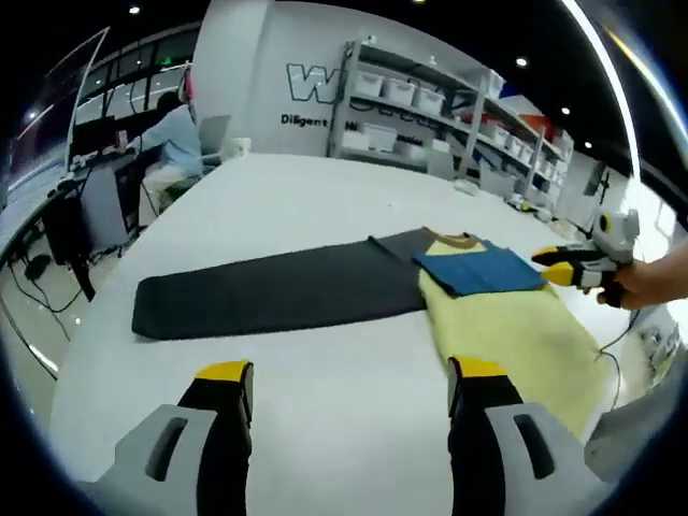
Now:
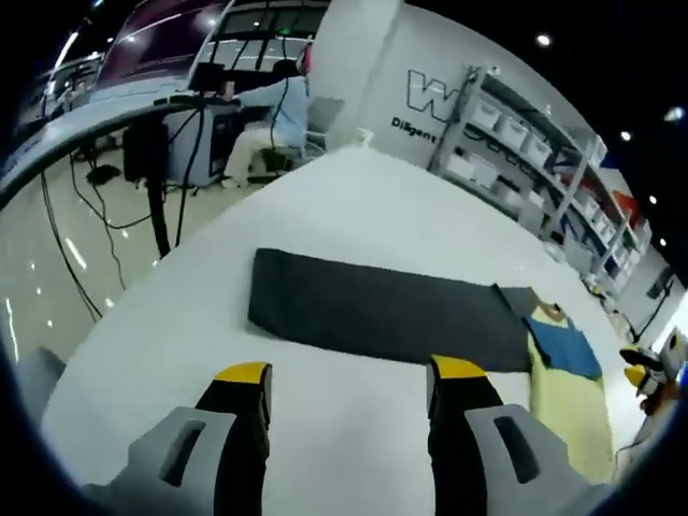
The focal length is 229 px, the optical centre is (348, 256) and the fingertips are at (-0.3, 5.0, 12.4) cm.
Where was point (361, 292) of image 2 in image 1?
[222, 286]
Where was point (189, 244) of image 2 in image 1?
[97, 299]
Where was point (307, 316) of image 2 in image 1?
[177, 318]
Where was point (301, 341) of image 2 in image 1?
[178, 338]
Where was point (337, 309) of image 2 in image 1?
[200, 306]
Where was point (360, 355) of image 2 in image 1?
[233, 335]
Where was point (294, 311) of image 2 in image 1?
[167, 317]
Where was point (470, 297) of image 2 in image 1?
[337, 258]
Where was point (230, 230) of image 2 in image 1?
[126, 275]
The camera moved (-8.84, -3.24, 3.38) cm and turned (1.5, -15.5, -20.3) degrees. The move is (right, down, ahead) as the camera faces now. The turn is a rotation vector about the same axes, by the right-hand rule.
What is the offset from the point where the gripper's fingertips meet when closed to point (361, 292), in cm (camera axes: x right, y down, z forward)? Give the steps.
Match in image 1: (222, 286)
Lens distortion: too large to triangulate
Depth ≈ 20.3 cm
Right of the camera = (x - centre x) * depth / focal length = (361 - 348) * 20.3 / 229 = 1.2 cm
Down from the camera = (y - centre y) * depth / focal length = (292 - 256) * 20.3 / 229 = 3.2 cm
Offset = (right, down, depth) - fingertips = (1.2, 3.2, 20.3) - (-0.3, 5.0, 12.4) = (1.5, -1.8, 7.9) cm
Between the fingers? no
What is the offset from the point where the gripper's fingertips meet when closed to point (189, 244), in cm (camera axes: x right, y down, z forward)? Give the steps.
Match in image 1: (97, 299)
Lens distortion: too large to triangulate
Depth ≈ 17.6 cm
Right of the camera ≈ -14.9 cm
Down from the camera ≈ -1.1 cm
Offset = (right, down, depth) - fingertips = (-14.9, -1.1, 17.6) - (-0.3, 5.0, 12.4) = (-14.6, -6.1, 5.2) cm
Between the fingers? no
